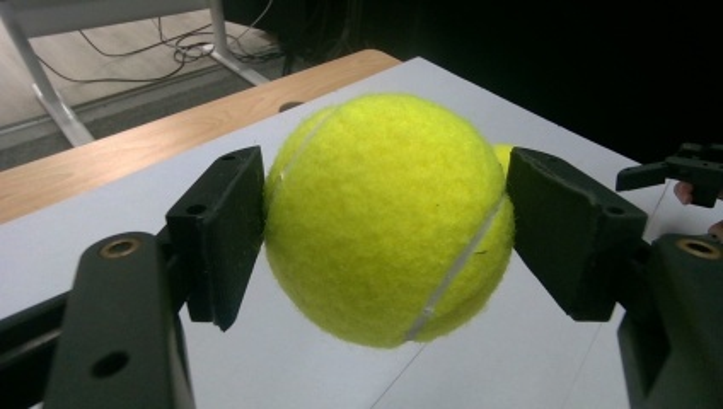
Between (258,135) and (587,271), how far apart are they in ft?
1.255

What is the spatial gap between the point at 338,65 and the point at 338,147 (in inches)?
22.17

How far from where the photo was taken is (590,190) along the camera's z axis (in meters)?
0.082

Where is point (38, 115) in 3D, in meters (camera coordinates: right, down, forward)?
(-1.287, -0.358, 1.463)

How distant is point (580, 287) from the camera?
0.081 meters

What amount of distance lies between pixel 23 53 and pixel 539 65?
1760 mm

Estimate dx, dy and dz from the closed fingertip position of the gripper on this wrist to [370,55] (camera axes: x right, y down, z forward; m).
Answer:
(0.012, -0.259, 0.545)

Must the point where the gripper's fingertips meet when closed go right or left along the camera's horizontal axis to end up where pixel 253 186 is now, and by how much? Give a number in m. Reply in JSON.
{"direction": "left", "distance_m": 0.034}

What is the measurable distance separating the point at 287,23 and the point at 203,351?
1.860 m

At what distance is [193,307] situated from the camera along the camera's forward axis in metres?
0.082

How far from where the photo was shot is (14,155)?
1286 millimetres

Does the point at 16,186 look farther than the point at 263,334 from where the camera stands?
Yes

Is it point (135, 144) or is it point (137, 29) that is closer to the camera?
point (135, 144)

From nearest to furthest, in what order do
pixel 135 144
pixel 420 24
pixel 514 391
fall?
pixel 514 391 < pixel 135 144 < pixel 420 24

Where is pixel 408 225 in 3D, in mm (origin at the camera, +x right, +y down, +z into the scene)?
(11, 5, 85)

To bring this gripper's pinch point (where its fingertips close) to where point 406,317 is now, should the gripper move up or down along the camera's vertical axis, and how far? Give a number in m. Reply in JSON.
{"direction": "down", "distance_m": 0.033}

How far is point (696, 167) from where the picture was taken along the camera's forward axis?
32.2 centimetres

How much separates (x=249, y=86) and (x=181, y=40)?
2.089 feet

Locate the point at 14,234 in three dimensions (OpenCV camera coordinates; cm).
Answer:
(-27.3, 2.3, 28.9)

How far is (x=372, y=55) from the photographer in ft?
2.144

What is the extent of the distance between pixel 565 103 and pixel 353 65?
2.295 ft

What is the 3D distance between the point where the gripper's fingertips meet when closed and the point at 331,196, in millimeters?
22

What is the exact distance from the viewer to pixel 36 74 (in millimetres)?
1384

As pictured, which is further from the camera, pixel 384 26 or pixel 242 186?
pixel 384 26

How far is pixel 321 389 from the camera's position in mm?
234

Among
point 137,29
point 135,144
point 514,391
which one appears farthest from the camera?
point 137,29

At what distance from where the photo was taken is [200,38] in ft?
6.972
